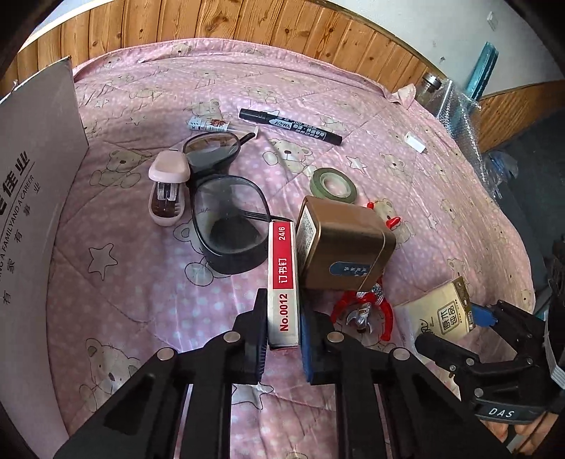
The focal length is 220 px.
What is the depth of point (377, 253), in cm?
11.7
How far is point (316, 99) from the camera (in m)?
0.335
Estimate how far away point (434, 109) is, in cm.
54.4
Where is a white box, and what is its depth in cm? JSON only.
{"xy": [283, 314], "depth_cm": 9.5}
